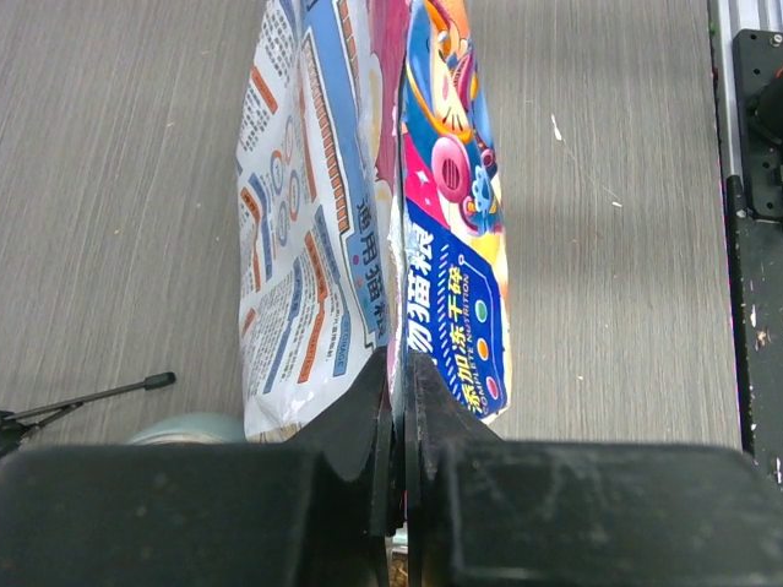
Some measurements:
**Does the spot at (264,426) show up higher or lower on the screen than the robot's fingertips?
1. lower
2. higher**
1. lower

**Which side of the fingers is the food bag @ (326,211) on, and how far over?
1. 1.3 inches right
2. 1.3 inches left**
2. 1.3 inches left

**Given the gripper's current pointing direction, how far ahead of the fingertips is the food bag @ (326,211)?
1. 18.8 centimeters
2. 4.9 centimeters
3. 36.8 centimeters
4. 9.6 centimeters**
4. 9.6 centimeters

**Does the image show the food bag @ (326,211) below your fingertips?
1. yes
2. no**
2. no

